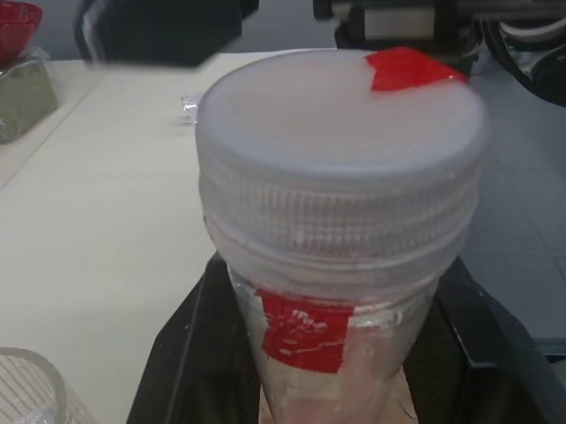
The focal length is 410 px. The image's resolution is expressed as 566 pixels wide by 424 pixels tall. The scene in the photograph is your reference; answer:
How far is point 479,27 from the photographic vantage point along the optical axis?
0.110 metres

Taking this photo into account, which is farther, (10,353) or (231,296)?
(10,353)

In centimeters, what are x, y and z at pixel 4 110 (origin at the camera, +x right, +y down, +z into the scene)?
(-29.8, -10.9, 42.9)

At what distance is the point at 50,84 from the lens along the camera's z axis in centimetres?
49.7

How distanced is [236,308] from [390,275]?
0.024 m

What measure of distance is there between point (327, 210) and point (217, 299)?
0.083 feet

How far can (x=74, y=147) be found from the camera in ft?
1.408

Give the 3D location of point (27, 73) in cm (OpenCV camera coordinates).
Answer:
(-29.4, -15.9, 46.1)

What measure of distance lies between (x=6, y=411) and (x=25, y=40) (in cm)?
44.7

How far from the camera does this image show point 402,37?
0.110 m

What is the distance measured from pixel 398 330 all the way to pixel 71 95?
58.9 centimetres

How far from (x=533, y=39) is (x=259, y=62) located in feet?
0.752

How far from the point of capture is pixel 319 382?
0.064m

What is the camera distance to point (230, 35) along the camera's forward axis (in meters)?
0.089

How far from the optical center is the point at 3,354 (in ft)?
0.466

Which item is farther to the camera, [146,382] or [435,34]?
[435,34]

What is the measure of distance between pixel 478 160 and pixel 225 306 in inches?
1.64

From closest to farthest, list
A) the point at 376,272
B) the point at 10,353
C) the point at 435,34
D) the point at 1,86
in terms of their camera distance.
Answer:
the point at 376,272
the point at 435,34
the point at 10,353
the point at 1,86

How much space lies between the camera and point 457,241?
57mm

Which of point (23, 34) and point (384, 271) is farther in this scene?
point (23, 34)

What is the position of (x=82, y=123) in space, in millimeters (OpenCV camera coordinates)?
(-234, -103, 471)

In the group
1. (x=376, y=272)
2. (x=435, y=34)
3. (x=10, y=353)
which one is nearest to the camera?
(x=376, y=272)

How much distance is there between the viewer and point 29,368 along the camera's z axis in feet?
0.460
